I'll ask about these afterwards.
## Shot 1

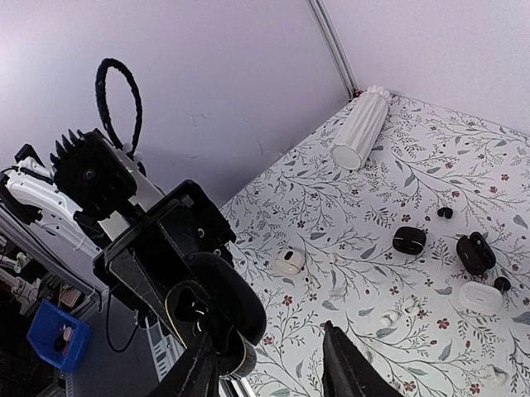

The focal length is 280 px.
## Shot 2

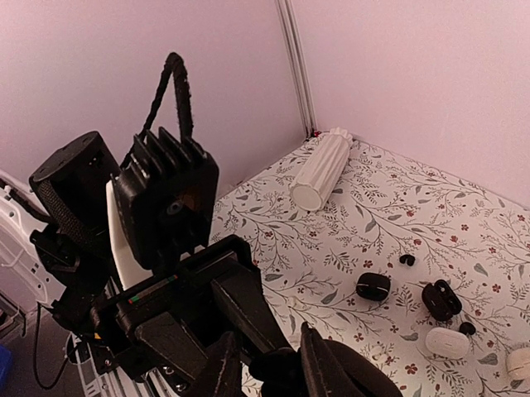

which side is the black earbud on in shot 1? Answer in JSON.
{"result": "right"}
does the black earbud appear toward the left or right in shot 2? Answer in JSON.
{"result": "right"}
